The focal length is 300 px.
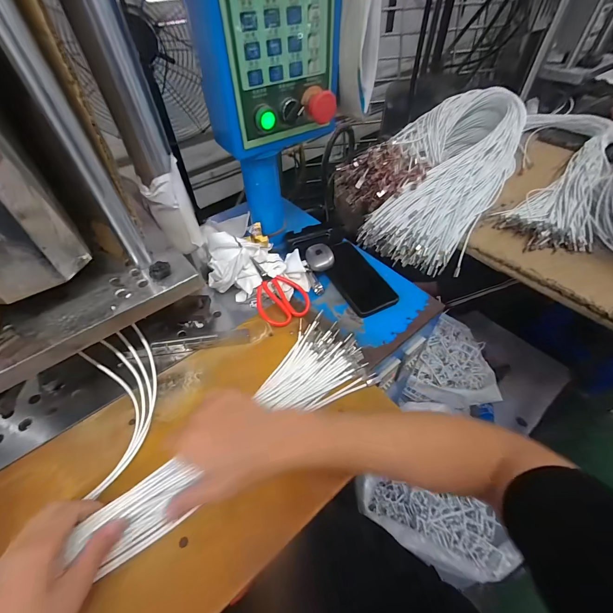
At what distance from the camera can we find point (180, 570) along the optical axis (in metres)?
0.287

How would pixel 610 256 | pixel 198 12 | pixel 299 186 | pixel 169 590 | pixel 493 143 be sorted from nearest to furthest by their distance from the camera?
pixel 169 590
pixel 198 12
pixel 610 256
pixel 493 143
pixel 299 186

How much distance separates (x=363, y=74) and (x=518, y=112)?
20.00 inches

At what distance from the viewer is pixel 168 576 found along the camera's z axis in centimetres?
28.4

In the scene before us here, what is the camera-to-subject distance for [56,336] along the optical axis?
0.315 metres

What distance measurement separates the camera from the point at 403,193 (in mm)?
644

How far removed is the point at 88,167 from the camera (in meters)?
0.290

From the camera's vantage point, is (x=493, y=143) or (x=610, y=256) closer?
(x=610, y=256)

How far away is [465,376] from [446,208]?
1.461 ft

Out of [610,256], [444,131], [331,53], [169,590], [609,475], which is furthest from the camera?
[609,475]

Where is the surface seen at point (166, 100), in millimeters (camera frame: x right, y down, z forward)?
(-549, -810, 1192)

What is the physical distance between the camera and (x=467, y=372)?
2.615 feet

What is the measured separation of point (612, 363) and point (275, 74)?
1409 mm

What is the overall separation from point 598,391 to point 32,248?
1655 mm

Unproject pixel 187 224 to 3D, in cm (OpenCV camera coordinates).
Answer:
(-17.3, -11.9, 44.2)

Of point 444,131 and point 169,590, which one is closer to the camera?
point 169,590

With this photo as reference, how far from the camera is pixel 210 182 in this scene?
1511 mm

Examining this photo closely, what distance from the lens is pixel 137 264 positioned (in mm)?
380

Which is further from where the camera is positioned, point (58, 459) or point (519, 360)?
point (519, 360)

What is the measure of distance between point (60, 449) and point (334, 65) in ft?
1.958

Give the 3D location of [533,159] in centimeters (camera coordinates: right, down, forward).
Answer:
(61.6, -39.9, 82.1)

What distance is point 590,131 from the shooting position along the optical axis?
0.816 metres

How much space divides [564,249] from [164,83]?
4.526 ft
